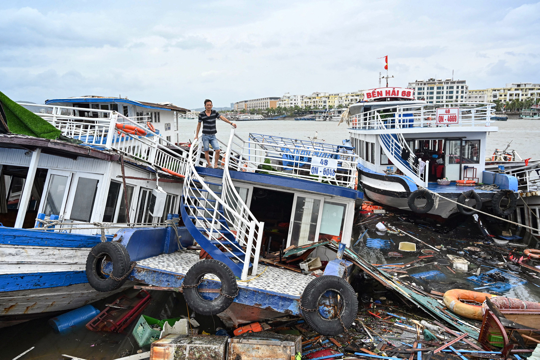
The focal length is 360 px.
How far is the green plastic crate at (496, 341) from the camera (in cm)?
568.4
